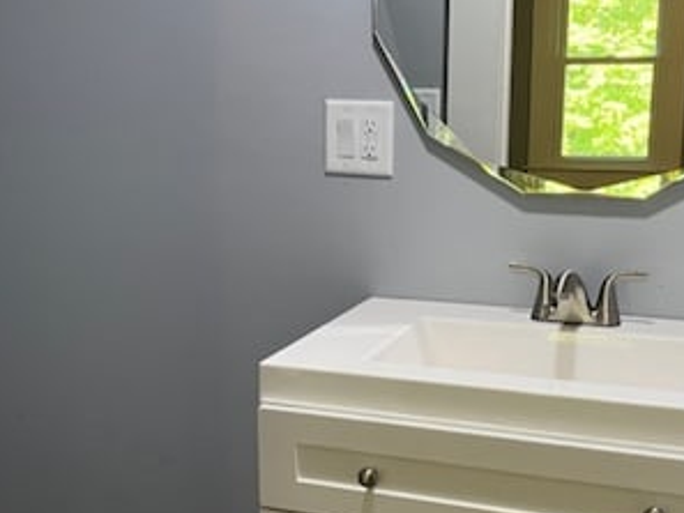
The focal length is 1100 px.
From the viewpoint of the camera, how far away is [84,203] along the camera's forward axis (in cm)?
223

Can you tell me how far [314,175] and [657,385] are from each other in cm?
73

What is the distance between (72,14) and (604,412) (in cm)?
132

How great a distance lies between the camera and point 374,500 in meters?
1.55

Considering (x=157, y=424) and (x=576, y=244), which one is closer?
(x=576, y=244)

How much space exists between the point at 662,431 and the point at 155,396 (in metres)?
1.16

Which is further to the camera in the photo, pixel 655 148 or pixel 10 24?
pixel 10 24

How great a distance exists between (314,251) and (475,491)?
705mm

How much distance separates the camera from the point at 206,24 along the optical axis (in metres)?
2.08

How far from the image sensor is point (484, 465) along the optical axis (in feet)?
4.85

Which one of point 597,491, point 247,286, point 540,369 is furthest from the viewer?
point 247,286

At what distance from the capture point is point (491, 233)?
194 cm

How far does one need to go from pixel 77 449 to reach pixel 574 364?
3.73 feet

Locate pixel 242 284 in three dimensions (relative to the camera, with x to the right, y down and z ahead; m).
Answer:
(-0.19, 0.05, 2.14)

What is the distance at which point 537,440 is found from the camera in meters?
1.45

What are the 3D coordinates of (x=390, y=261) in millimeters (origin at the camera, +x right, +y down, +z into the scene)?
(89, 10, 2022)

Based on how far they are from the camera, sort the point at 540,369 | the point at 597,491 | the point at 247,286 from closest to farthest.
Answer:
the point at 597,491
the point at 540,369
the point at 247,286

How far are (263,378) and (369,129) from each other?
585 millimetres

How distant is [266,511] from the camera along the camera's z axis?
1.62m

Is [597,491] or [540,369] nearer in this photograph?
[597,491]

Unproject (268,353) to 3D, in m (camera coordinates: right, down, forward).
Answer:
(-0.14, 0.19, 2.15)

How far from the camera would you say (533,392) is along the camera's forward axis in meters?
1.46

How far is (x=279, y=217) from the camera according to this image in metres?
2.09
